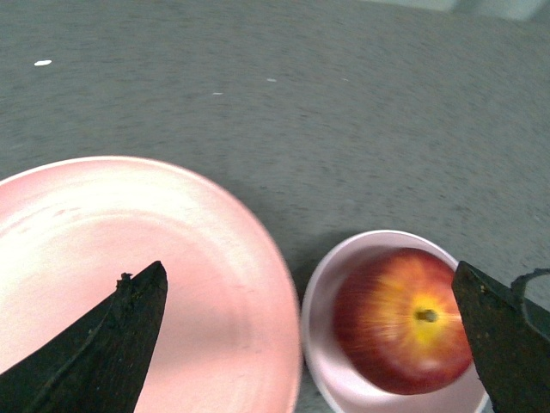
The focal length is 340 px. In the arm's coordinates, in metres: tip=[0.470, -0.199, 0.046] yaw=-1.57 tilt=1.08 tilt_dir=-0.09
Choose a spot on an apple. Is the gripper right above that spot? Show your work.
Apple: pixel (400, 318)
Spot straight below the gripper: (253, 349)
Offset right in the picture ≈ 0.067 m
Offset up in the picture ≈ 0.008 m
Picture right, in the arm's axes = (cos(yaw), sin(yaw)) = (cos(-1.57), sin(-1.57)) = (0.001, -1.000)
Picture up, in the arm's axes = (-sin(yaw), cos(yaw)) = (1.000, 0.001)
Move = offset right × picture right + offset up × picture up = 0.067 × (0.001, -1.000) + 0.008 × (1.000, 0.001) = (0.008, -0.067) m
Target = tip + move = (0.470, -0.199) + (0.008, -0.067) = (0.478, -0.266) m
Distance to move = √(0.008² + (-0.067)²) = 0.067 m
Lined up (within 0.02 m)? 0.067 ≥ 0.02, so no
